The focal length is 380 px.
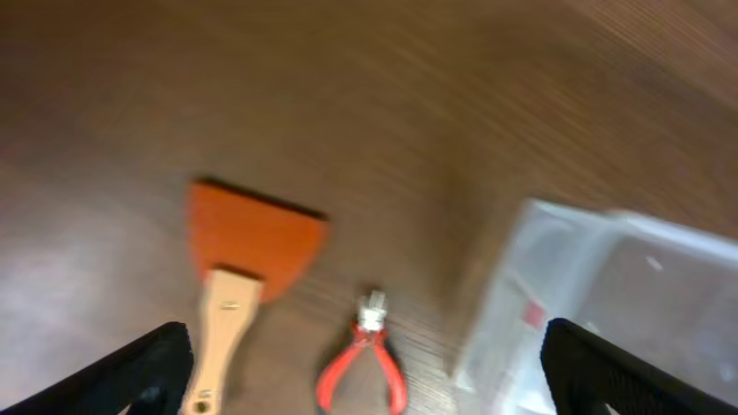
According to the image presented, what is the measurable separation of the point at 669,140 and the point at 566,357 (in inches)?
9.96

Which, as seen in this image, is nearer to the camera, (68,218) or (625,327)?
(68,218)

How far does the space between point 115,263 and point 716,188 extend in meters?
0.440

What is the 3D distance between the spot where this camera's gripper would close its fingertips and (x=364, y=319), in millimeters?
187

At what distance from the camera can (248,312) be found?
266 mm

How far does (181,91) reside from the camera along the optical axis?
249 millimetres

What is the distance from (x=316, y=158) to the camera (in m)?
0.259

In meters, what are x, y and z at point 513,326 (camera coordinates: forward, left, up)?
(0.286, -0.110, -0.091)

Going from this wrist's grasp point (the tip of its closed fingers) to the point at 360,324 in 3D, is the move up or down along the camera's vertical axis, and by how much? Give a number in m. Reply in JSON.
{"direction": "down", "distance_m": 0.053}

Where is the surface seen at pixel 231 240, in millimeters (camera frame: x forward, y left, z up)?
(262, 97, -22)

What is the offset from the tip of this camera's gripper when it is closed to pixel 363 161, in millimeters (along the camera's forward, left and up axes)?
(164, 3, 66)

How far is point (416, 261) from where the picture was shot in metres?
0.275

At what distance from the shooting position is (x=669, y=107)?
0.834 ft

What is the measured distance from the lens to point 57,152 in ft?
0.843

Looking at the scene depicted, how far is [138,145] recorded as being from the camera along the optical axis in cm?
25.6

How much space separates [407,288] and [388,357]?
5.4 centimetres

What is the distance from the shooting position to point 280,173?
0.856ft

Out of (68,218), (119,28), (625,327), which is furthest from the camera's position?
(625,327)

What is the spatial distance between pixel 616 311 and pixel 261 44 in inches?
12.71

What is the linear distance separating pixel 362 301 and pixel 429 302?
50mm

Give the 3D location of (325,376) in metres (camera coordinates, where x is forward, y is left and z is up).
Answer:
(0.284, 0.034, -0.128)

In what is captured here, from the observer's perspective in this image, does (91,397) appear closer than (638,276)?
Yes

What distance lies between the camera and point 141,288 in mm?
277

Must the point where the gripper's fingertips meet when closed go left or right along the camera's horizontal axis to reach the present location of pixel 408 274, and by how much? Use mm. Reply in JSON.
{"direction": "right", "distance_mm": 29}

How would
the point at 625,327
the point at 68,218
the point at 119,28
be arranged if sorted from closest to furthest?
the point at 119,28 → the point at 68,218 → the point at 625,327

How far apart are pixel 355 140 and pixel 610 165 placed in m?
0.180

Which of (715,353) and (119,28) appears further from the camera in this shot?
(715,353)
